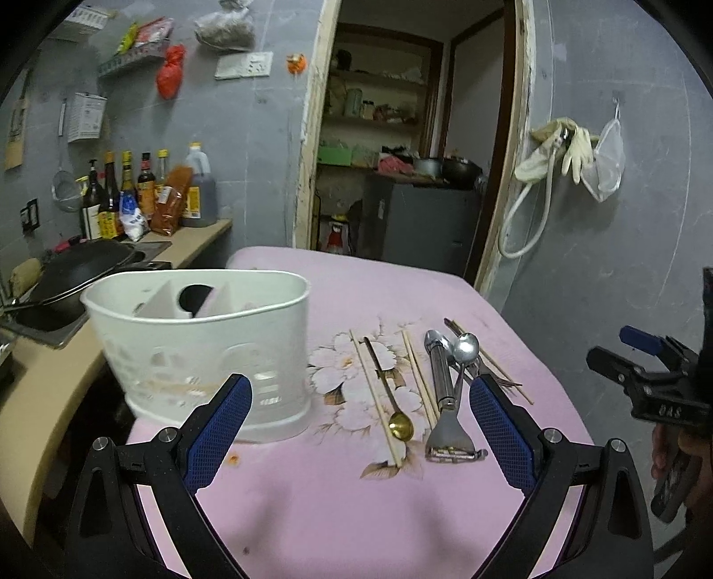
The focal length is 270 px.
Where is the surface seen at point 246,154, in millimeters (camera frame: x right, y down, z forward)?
(-331, -433, 678)

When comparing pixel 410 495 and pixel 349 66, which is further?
pixel 349 66

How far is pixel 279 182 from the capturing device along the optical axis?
743 mm

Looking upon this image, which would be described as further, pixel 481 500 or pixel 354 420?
pixel 354 420

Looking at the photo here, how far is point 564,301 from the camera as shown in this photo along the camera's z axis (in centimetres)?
70.5

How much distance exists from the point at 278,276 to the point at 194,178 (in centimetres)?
65.4

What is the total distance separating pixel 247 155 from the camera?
2.234ft

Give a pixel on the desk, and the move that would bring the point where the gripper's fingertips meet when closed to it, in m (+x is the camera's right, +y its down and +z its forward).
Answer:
(357, 512), offset (0.000, 0.118, 0.023)

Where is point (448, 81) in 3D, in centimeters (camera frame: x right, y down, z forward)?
(65.4, -157.6, 141.3)

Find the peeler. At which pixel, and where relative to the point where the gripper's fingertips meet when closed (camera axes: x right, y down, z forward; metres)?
[446, 401], offset (0.090, 0.068, 0.123)

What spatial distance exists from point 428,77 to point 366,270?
1966 millimetres

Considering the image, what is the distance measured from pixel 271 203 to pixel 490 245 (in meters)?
0.801

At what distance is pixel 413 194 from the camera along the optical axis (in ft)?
3.759

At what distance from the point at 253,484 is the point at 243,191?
790 mm

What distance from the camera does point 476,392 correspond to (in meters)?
0.103

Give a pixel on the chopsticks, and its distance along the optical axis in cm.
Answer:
[372, 391], 26.2 cm

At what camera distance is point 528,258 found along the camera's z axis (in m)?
0.889

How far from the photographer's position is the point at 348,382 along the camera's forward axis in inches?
10.71

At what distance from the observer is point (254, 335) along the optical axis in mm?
153

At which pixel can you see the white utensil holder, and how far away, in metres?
(201,356), 0.146 metres

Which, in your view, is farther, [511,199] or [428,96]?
[428,96]

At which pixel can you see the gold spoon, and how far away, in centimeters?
(399, 427), 22.8 centimeters
